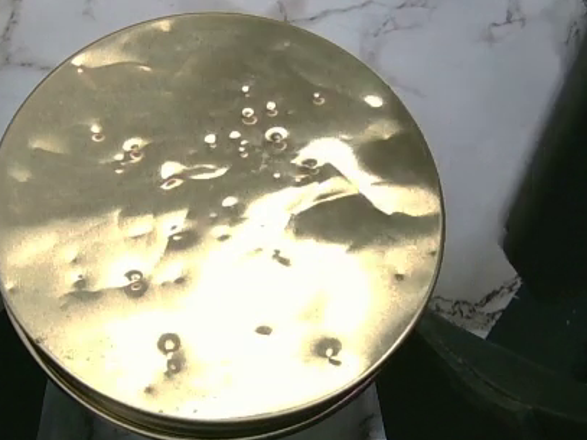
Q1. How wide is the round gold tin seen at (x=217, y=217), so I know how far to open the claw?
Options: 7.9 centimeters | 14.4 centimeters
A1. 7.9 centimeters

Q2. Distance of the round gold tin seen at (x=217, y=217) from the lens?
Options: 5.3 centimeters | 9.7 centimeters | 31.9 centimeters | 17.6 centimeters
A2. 9.7 centimeters

